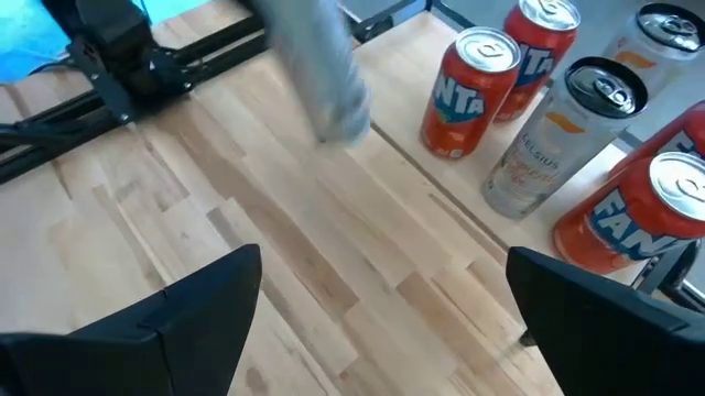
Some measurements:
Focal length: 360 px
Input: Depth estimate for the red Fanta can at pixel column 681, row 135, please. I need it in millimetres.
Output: 294 mm
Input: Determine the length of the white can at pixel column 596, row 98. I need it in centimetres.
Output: 16.0 cm
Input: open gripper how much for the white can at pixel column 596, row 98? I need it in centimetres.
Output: 5.3 cm
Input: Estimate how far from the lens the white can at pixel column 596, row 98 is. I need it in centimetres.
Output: 23.2 cm
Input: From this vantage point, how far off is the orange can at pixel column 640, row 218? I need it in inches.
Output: 9.7 in
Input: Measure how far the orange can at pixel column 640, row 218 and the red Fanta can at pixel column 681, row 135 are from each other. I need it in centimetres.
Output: 10.8 cm
